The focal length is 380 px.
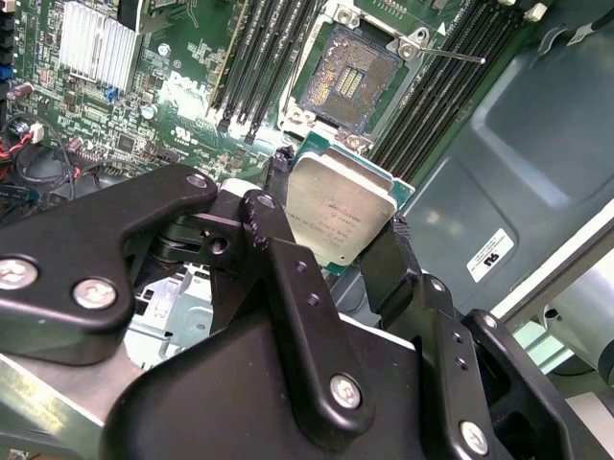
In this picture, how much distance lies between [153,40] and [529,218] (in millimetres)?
252

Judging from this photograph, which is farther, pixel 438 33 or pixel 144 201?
pixel 438 33

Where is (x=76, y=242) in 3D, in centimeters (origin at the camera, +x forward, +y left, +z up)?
(6.8, 4.1, -0.3)

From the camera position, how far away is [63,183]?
29.3 cm

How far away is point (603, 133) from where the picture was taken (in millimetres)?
174

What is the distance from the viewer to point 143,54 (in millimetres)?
252

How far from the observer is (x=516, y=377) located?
0.10 meters

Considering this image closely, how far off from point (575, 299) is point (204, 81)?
36.1 centimetres

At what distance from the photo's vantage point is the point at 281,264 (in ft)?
0.28

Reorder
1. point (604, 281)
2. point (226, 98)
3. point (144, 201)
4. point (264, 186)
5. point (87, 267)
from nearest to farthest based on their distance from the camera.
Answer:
point (87, 267)
point (144, 201)
point (264, 186)
point (226, 98)
point (604, 281)

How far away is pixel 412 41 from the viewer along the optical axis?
24.5 cm

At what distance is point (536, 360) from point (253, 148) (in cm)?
42.8

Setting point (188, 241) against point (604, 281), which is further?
point (604, 281)

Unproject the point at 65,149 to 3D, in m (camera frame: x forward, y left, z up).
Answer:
(0.285, 0.182, 0.059)

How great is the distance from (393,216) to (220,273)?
0.08 metres

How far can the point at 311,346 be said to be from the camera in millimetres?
67

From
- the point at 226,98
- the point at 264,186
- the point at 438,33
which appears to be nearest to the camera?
the point at 264,186

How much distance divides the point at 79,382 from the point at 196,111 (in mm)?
246

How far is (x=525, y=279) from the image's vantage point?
0.550ft

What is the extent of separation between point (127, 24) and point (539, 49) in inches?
9.43

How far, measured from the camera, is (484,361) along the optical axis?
0.358 feet

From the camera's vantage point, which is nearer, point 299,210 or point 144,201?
point 144,201

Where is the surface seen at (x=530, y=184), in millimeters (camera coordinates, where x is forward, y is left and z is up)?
(202, -120, 23)
